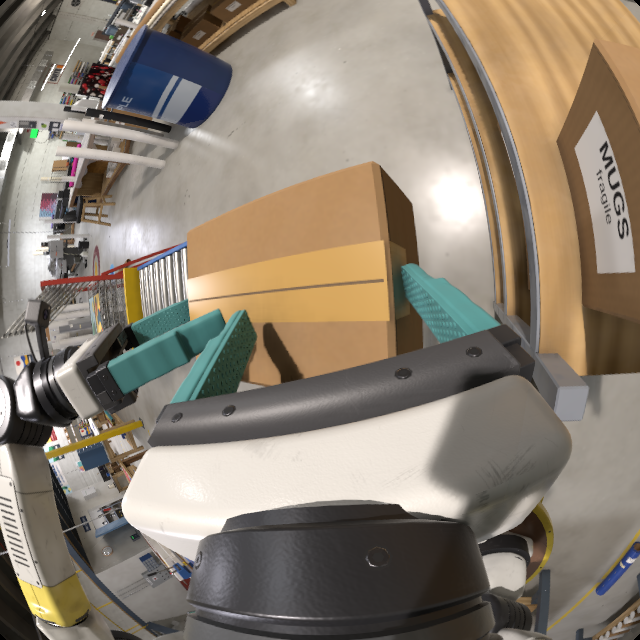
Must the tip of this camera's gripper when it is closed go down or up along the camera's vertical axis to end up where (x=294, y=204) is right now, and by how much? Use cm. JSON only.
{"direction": "up", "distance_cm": 7.2}

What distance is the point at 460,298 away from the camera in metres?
0.11

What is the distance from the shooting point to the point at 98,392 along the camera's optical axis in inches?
5.74

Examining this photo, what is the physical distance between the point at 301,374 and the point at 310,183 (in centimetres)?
13.9

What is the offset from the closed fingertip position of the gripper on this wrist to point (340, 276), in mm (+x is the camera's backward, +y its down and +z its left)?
(15, -16, -9)

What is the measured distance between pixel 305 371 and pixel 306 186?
134mm

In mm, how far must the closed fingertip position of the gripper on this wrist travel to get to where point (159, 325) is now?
206

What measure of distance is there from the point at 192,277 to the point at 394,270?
0.683ft

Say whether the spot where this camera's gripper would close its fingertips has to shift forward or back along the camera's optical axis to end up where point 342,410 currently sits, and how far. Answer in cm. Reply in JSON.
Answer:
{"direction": "back", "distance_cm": 12.3}

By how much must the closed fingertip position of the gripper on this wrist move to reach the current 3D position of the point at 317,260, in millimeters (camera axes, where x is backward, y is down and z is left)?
(7, -28, 6)

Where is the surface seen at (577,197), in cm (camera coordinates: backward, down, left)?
(-18.8, -14.2, -29.9)

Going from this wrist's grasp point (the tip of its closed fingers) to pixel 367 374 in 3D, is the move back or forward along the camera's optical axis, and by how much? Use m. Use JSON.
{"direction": "back", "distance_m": 0.114}

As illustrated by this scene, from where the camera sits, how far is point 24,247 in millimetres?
6084

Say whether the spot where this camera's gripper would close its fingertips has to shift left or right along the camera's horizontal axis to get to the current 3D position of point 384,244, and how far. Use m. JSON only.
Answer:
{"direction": "right", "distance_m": 0.035}

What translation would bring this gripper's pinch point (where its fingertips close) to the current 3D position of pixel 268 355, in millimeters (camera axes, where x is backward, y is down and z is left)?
(-27, 40, 45)

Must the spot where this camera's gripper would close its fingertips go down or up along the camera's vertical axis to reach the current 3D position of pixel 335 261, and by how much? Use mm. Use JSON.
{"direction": "up", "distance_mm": 26}

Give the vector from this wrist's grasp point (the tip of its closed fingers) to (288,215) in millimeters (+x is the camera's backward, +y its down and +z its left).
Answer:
(-2, -65, 27)

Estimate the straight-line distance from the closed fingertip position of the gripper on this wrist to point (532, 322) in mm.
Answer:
301

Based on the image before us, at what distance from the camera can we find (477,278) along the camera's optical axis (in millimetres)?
1081

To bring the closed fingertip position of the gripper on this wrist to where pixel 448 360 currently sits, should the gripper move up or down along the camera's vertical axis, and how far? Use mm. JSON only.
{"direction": "down", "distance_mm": 23}
